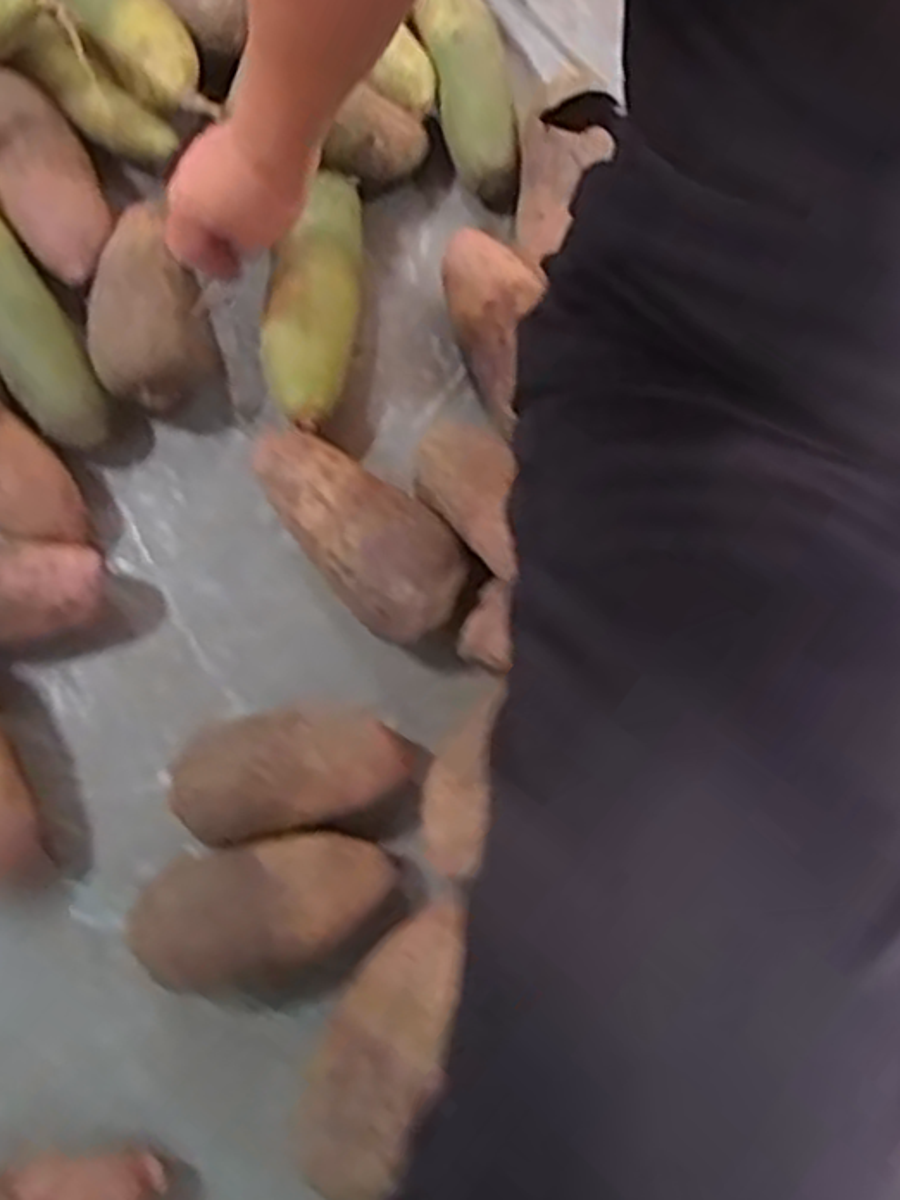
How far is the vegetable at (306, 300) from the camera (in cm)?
70.3
